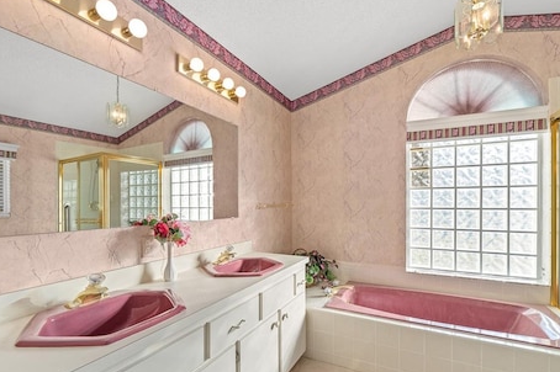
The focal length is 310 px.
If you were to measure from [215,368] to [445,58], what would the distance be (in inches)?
120

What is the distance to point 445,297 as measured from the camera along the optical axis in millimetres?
2611

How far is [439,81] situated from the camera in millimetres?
2908

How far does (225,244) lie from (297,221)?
4.03ft

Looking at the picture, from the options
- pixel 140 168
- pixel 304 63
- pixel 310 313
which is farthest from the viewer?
pixel 304 63

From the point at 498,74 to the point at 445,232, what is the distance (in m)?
1.44

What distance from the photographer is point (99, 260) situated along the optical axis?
151 centimetres

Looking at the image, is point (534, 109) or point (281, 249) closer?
point (534, 109)

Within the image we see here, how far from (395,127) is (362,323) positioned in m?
1.82

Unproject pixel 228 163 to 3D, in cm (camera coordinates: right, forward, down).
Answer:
(-40, 244, -17)

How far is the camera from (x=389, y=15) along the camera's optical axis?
2430mm

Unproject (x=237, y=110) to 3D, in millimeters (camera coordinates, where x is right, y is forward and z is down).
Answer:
(-346, 2584, -611)

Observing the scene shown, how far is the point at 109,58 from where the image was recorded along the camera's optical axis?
161 cm

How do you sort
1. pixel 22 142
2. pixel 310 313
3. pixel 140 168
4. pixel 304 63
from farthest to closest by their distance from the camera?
pixel 304 63, pixel 310 313, pixel 140 168, pixel 22 142

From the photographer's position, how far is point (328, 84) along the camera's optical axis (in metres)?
3.31

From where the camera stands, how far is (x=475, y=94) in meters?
2.77

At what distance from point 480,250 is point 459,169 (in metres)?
0.75

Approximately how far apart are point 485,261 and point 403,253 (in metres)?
0.68

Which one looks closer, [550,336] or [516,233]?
[550,336]

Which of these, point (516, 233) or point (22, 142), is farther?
point (516, 233)

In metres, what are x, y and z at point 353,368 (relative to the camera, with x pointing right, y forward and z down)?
(0.56, 2.24, 1.39)

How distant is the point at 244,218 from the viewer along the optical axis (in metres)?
2.66

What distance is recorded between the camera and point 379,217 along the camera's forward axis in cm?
303
